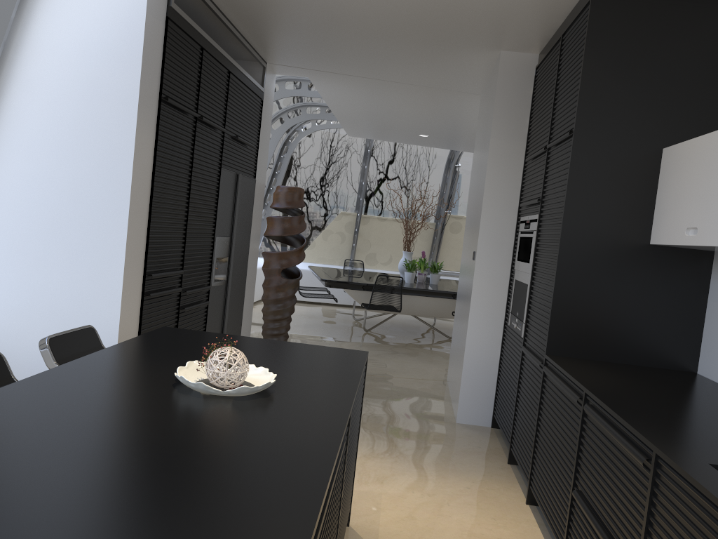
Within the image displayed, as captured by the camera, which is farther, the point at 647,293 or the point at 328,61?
the point at 328,61

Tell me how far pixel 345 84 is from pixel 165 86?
2.95 metres

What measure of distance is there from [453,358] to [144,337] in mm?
3717

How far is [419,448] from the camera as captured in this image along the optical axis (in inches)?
167

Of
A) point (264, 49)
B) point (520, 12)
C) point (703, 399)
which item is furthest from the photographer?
point (264, 49)

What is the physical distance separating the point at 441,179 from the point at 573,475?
9238mm

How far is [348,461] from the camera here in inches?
89.8

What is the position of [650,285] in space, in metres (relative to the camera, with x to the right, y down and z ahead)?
(1.58, 0.09, 3.37)

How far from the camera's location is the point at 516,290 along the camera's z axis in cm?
452

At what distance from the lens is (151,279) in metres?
3.87

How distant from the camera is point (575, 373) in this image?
2.99 metres

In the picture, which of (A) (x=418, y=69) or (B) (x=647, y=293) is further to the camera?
(A) (x=418, y=69)

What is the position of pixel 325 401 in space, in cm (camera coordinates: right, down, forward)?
(-11, 43, 203)

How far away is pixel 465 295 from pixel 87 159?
3.17 meters

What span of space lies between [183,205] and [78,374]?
2368 mm

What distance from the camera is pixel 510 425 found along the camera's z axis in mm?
4174

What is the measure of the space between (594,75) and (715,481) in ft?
7.66

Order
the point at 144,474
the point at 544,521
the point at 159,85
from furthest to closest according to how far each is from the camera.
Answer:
1. the point at 159,85
2. the point at 544,521
3. the point at 144,474

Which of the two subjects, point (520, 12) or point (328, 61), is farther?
point (328, 61)

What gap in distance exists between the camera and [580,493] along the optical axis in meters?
2.61

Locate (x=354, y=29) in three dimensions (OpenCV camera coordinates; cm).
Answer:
(-3, -178, 463)

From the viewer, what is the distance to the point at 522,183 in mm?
4764

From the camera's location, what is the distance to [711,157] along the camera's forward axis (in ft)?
9.11
